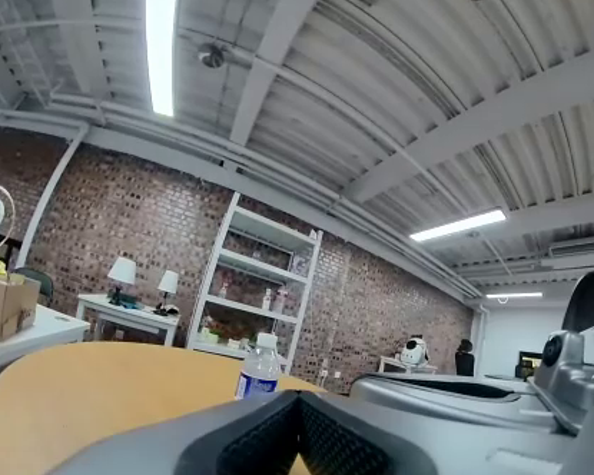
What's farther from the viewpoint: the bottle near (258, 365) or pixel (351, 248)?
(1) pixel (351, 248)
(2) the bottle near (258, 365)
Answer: 1
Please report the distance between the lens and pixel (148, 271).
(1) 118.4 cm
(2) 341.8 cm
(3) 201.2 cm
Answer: 3
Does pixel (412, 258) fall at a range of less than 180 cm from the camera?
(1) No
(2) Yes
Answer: 1
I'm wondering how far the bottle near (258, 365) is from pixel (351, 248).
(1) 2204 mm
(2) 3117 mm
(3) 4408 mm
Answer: 2
